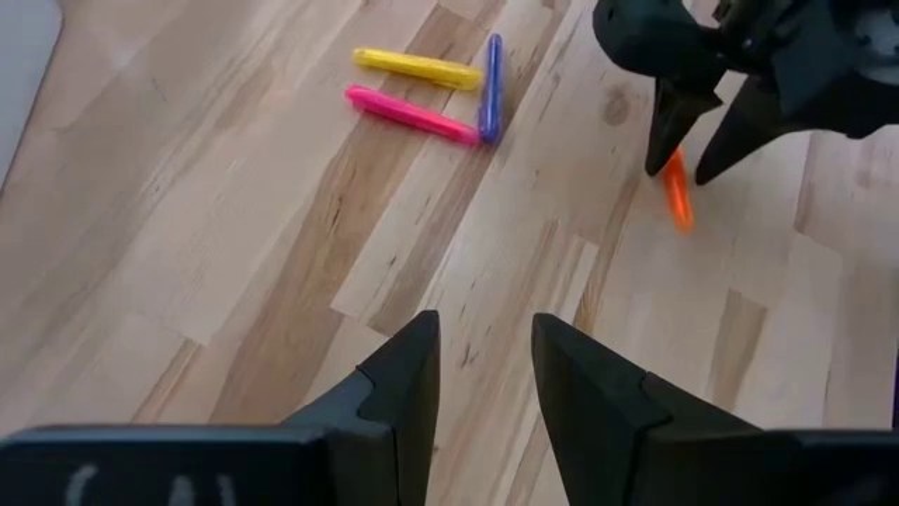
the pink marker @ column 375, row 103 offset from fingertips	left: 0.059 m / up: 0.049 m / forward: 0.206 m
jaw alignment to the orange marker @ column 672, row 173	right: 0.143 m / up: 0.002 m
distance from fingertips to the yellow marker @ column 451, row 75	0.241 m
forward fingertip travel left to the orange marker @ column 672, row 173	0.222 m
